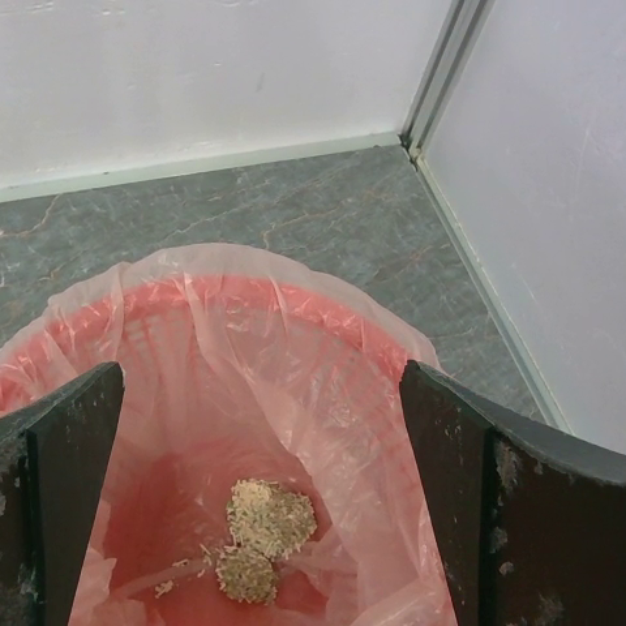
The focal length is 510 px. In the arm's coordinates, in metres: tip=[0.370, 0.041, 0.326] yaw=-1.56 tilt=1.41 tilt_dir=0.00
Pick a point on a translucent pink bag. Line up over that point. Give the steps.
Translucent pink bag: pixel (261, 364)
Going straight down, the gripper lands at: (241, 525)
Gap right in the image ≈ 0.007 m
Gap up in the image ≈ 0.055 m
Image right, in the arm's axes = (cos(yaw), sin(yaw)) = (cos(-1.56), sin(-1.56)) = (0.011, -1.000)
Image up, in the arm's axes = (-sin(yaw), cos(yaw)) = (1.000, 0.011)
Move = gap right × image right + gap up × image up = 0.007 × (0.011, -1.000) + 0.055 × (1.000, 0.011) = (0.055, -0.006) m
Target = tip + move = (0.370, 0.041) + (0.055, -0.006) = (0.425, 0.035) m
Distance to move = √(0.055² + (-0.006)²) = 0.055 m
Lined up to begin with (within 0.02 m)? 0.055 ≥ 0.02, so no
